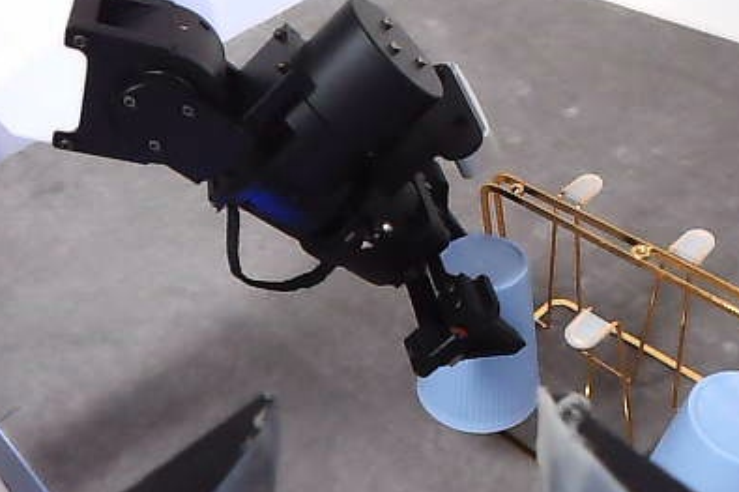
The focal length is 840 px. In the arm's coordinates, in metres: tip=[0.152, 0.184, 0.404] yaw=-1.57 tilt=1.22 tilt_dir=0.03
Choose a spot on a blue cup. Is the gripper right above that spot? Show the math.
Blue cup: pixel (734, 444)
Where the gripper would land: below the picture
Offset right in the picture ≈ 0.131 m
Offset up in the picture ≈ 0.158 m
Picture right, in the arm's axes = (cos(yaw), sin(yaw)) = (cos(-1.57), sin(-1.57)) = (0.001, -1.000)
Picture up, in the arm's axes = (-sin(yaw), cos(yaw)) = (1.000, 0.001)
Move = offset right · picture right + offset up · picture up = 0.131 · (0.001, -1.000) + 0.158 · (1.000, 0.001) = (0.158, -0.131) m
Target = tip + move = (0.152, 0.184) + (0.158, -0.131) = (0.310, 0.053) m
Length of the move = √(0.158² + (-0.131)²) = 0.205 m
Lined up (within 0.02 m)? 0.205 ≥ 0.02, so no
